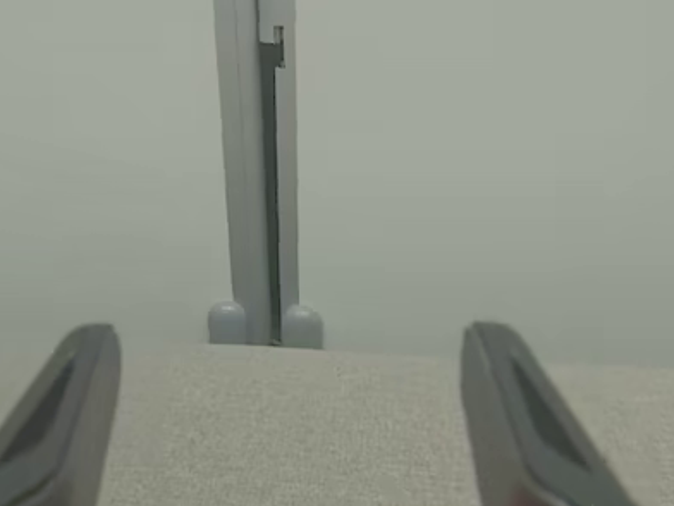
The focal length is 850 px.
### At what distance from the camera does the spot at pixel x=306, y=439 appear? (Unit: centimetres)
39.2 cm.

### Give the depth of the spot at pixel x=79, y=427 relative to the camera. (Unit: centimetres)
8.7 cm.

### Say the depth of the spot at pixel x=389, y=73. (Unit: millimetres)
732 mm.

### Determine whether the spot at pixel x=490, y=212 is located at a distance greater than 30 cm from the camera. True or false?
True.

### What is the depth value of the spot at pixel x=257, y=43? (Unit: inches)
29.3 in.

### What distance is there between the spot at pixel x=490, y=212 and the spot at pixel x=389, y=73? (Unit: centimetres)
15.4 cm.

